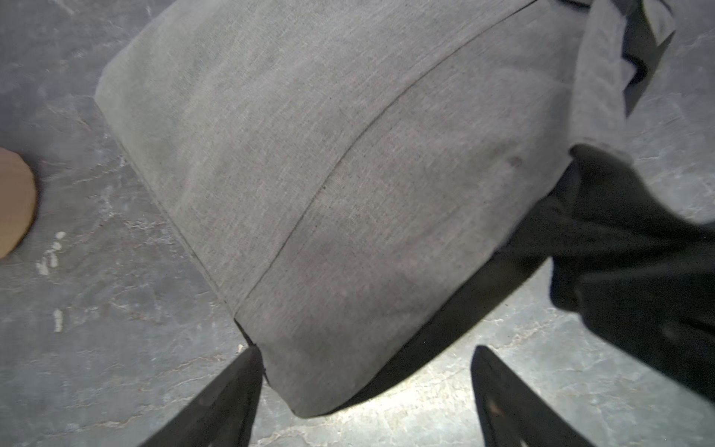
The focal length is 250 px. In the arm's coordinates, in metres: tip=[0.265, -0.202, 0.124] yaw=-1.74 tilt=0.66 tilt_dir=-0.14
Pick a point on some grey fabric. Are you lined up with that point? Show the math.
Grey fabric: pixel (346, 142)
Where the gripper would land if it went straight down: (361, 313)
Gap right in the image ≈ -0.004 m
Gap up in the image ≈ 0.084 m
Image right, in the arm's axes = (cos(yaw), sin(yaw)) = (cos(-1.74), sin(-1.74)) = (-0.168, -0.986)
Image up, in the arm's axes = (-sin(yaw), cos(yaw)) = (0.986, -0.168)
Move = gap right × image right + gap up × image up = -0.004 × (-0.168, -0.986) + 0.084 × (0.986, -0.168) = (0.083, -0.010) m
New position = tip + move = (0.265, -0.202) + (0.083, -0.010) = (0.348, -0.212) m
Length of the move = √(0.083² + (-0.010)²) = 0.084 m
Lined up (within 0.02 m)? 0.084 ≥ 0.02, so no
